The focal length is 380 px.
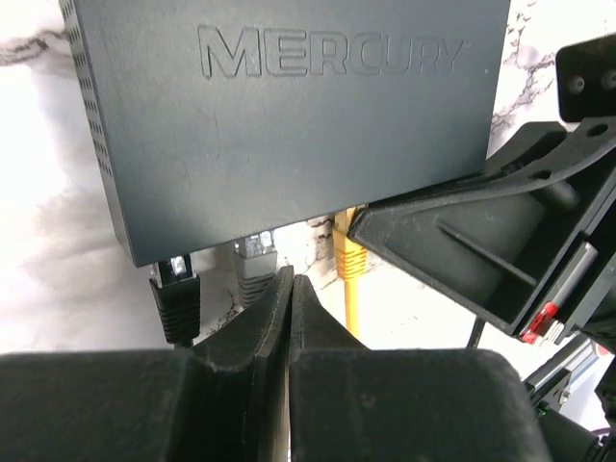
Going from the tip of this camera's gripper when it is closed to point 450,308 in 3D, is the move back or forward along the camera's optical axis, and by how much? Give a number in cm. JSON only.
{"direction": "forward", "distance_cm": 10.5}

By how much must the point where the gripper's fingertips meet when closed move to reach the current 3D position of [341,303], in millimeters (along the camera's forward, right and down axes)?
(36, 21, 15)

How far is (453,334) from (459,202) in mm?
153

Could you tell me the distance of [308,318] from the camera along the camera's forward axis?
0.318ft

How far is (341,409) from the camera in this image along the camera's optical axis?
0.03 m

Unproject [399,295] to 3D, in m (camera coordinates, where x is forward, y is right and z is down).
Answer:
(0.213, 0.050, 0.033)

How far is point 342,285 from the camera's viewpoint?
7.15 inches

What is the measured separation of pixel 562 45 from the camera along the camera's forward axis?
23.7 centimetres

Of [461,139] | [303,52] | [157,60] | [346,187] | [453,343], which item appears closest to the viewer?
[157,60]

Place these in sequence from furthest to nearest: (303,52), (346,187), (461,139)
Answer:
(461,139), (346,187), (303,52)

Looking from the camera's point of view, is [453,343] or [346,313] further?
[453,343]

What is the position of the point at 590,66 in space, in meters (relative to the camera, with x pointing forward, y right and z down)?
(0.187, 0.140, -0.085)

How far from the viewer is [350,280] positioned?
0.16 metres

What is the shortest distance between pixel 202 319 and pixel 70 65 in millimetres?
89

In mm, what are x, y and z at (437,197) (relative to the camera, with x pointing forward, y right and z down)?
(147, 49, -15)

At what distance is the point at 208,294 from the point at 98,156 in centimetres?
6.1

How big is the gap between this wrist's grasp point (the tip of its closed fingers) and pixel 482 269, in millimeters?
80

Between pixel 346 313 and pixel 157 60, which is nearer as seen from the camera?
pixel 157 60

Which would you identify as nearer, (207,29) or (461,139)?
(207,29)

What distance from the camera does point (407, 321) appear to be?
0.743 feet

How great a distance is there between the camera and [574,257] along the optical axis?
0.15 metres

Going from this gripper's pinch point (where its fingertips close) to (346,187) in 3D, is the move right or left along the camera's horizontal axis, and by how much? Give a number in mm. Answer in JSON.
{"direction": "right", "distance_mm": 19}

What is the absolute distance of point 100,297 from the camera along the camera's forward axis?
0.12 metres

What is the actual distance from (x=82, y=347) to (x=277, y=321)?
68 millimetres

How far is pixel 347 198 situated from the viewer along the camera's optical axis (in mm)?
131

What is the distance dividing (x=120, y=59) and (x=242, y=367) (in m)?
0.07

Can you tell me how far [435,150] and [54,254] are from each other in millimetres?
137
